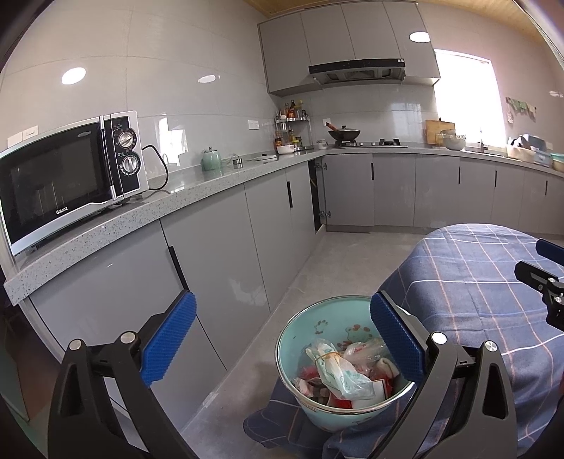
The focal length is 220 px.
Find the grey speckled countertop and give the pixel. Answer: (197, 198)
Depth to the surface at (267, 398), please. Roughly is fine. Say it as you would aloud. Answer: sixty-seven centimetres
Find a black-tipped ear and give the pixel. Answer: can't see any black-tipped ear
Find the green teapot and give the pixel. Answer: (210, 160)
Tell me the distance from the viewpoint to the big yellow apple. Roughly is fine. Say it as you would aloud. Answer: big yellow apple not found
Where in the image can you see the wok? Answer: (344, 134)
